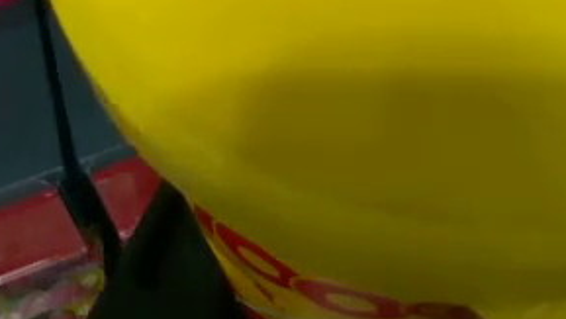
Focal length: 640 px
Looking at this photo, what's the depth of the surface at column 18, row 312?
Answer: Maybe 28.2 in.
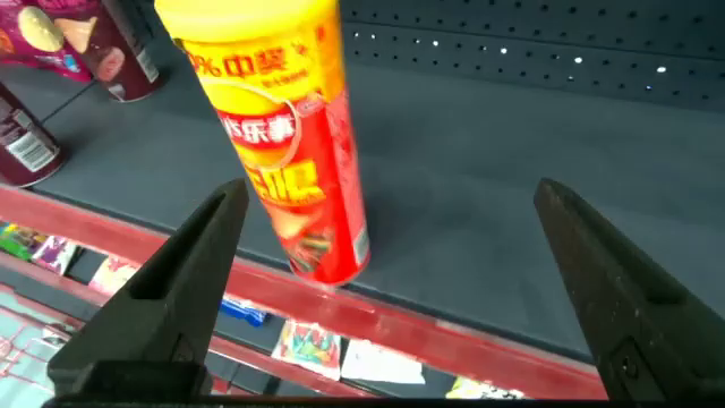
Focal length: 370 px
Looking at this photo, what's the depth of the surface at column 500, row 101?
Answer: Maybe 16.0 in.
